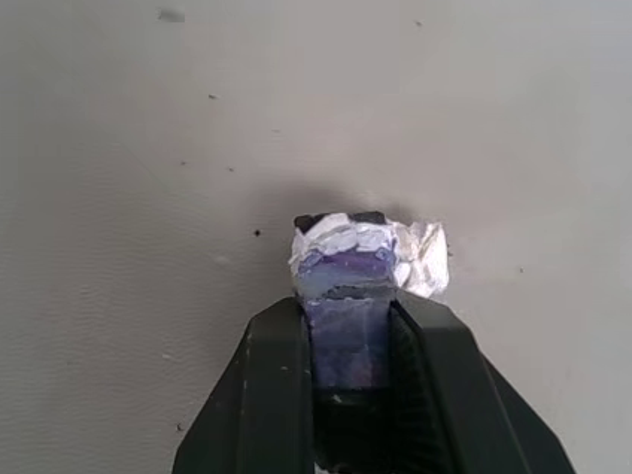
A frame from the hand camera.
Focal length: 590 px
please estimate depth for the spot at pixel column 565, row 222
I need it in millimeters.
Around 120 mm

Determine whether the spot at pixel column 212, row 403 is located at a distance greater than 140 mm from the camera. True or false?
False

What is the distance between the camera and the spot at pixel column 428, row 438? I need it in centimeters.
Around 6.7 cm

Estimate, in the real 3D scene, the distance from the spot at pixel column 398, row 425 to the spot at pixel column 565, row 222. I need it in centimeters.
Around 6.3 cm

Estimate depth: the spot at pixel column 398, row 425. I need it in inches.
Around 3.1 in

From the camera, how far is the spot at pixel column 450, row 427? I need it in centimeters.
Around 6.3 cm

